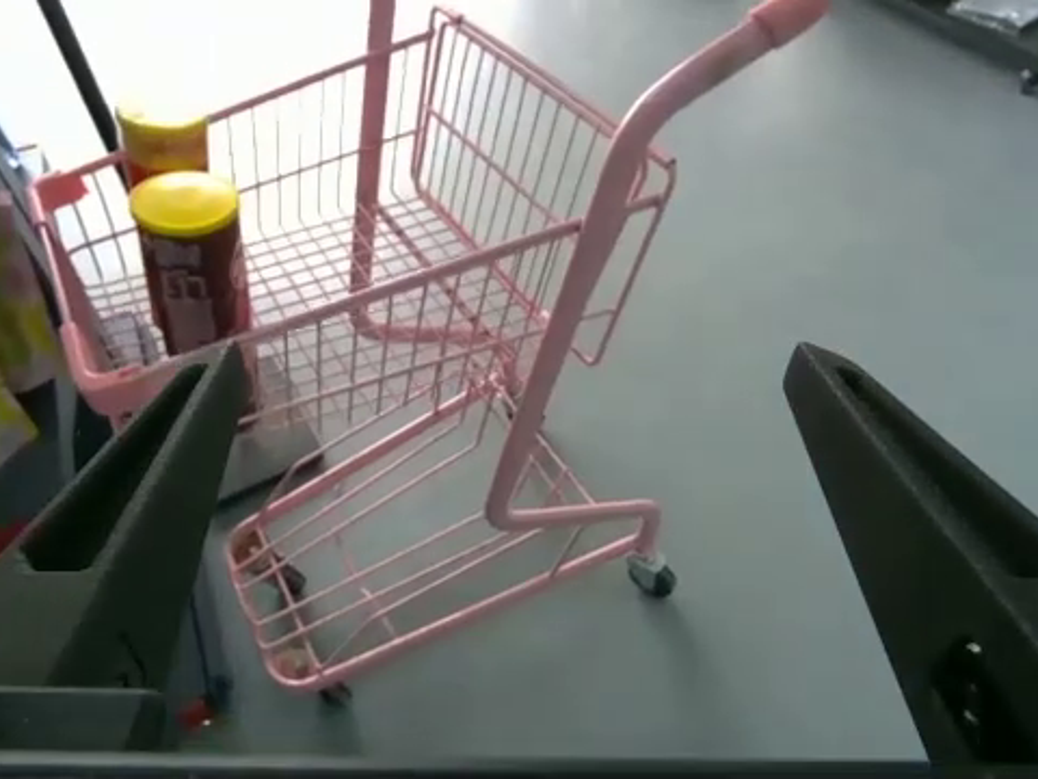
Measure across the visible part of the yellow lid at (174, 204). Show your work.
Actual span ≈ 6.5 cm
Opposite edges: (130, 204), (236, 204)
Span in the image = 236 - 130 = 106 px
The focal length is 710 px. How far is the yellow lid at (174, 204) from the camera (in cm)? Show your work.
Distance from the camera = focal length * actual span / span in the image = 710 * 6.5 / 106 = 43.5 cm
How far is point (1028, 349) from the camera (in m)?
1.499
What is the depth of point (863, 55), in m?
2.314
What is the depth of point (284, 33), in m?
2.577
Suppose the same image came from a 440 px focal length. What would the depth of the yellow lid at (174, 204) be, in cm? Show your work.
Distance from the camera = focal length * actual span / span in the image = 440 * 6.5 / 106 = 27.0 cm
